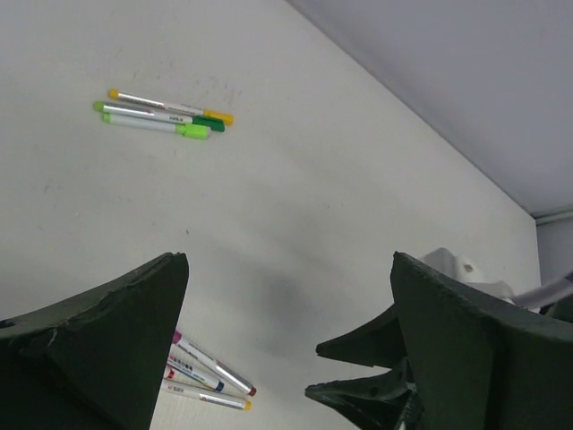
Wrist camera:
**gap between jaw tips and the pen at (226, 375), in millimetres?**
Around 253 millimeters

